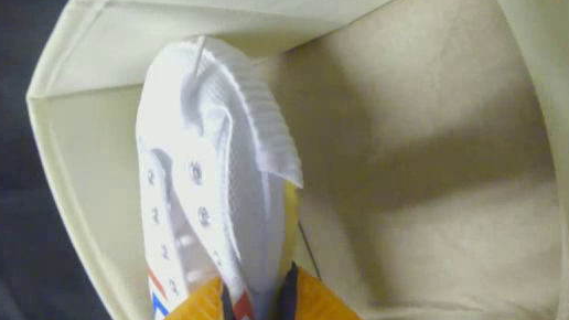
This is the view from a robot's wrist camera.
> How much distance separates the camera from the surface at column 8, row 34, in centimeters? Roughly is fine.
That's 38 centimeters.
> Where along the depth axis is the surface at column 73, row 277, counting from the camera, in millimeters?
Approximately 445 millimeters.
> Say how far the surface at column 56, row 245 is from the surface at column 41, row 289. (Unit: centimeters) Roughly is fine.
Somewhere around 8 centimeters.
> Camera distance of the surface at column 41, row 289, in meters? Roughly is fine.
The depth is 0.40 meters.
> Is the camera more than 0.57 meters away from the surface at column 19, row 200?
no
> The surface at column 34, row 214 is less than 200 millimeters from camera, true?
no
